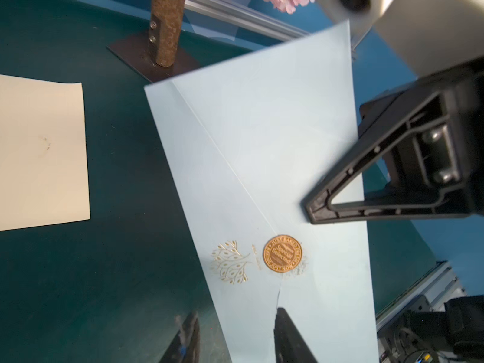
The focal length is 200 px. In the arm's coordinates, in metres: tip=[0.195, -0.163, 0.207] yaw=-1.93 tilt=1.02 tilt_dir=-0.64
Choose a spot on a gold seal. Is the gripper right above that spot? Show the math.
Gold seal: at (282, 251)
Spot straight below the gripper: (172, 313)
Offset right in the picture ≈ 0.036 m
Offset up in the picture ≈ 0.033 m
Picture right, in the arm's axes = (cos(yaw), sin(yaw)) = (cos(-1.93), sin(-1.93)) = (-0.352, -0.936)
Picture up, in the arm's axes = (-sin(yaw), cos(yaw)) = (0.936, -0.352)
Move = offset right · picture right + offset up · picture up = 0.036 · (-0.352, -0.936) + 0.033 · (0.936, -0.352) = (0.018, -0.045) m
Target = tip + move = (0.195, -0.163) + (0.018, -0.045) = (0.213, -0.208) m
Distance to move = √(0.018² + (-0.045)²) = 0.048 m
Lined up (within 0.02 m)? 0.048 ≥ 0.02, so no
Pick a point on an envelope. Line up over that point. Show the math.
Envelope: at (18, 139)
Spot straight below the gripper: (172, 313)
Offset right in the picture ≈ -0.216 m
Offset up in the picture ≈ 0.182 m
Picture right, in the arm's axes = (cos(yaw), sin(yaw)) = (cos(-1.93), sin(-1.93)) = (-0.352, -0.936)
Picture up, in the arm's axes = (-sin(yaw), cos(yaw)) = (0.936, -0.352)
Move = offset right · picture right + offset up · picture up = -0.216 · (-0.352, -0.936) + 0.182 · (0.936, -0.352) = (0.246, 0.138) m
Target = tip + move = (0.195, -0.163) + (0.246, 0.138) = (0.441, -0.025) m
Distance to move = √(0.246² + 0.138²) = 0.282 m
Lined up before moving (within 0.02 m)? 0.282 ≥ 0.02, so no
